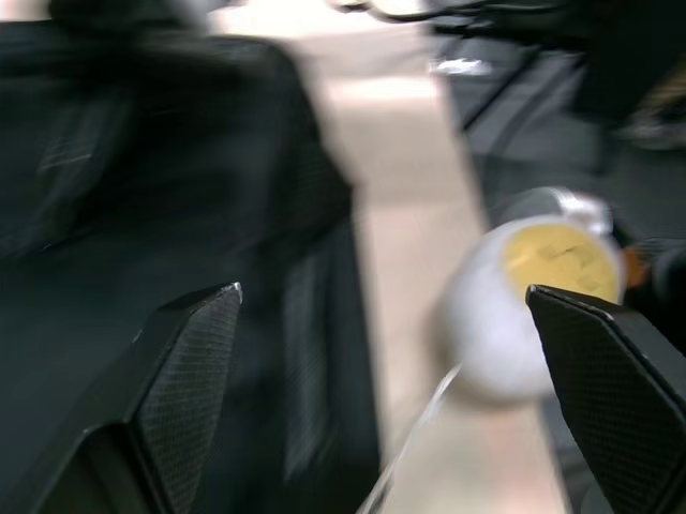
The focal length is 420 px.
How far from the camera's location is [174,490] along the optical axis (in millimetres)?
66

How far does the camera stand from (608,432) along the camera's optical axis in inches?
2.82

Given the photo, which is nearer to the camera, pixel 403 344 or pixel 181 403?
pixel 181 403

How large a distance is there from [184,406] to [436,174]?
22.4cm

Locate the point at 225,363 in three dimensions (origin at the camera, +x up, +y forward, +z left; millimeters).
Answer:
(-23, 93, 26)

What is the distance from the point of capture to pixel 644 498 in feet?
0.21

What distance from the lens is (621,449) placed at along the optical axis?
0.07 metres

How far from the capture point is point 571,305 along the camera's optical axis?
0.08m

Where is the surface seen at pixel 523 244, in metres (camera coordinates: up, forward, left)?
(0.006, 0.180, -0.077)

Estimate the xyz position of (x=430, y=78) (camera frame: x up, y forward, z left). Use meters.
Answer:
(0.138, 0.322, -0.066)

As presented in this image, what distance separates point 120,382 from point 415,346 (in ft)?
0.48

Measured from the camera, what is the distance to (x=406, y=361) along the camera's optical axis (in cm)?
18.5

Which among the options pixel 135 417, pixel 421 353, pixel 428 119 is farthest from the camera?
pixel 428 119

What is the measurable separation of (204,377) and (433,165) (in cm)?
22.1

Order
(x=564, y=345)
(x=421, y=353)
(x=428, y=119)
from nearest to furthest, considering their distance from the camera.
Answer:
1. (x=564, y=345)
2. (x=421, y=353)
3. (x=428, y=119)

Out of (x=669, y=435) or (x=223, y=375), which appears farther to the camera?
(x=223, y=375)

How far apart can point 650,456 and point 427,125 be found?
258 mm

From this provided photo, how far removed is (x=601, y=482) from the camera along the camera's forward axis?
0.245 feet

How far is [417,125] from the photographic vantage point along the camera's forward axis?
0.948 feet

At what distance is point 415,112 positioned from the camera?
0.30m

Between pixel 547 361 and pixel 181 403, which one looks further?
pixel 547 361

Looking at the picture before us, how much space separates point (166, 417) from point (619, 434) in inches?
2.85

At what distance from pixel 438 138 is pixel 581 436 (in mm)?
234
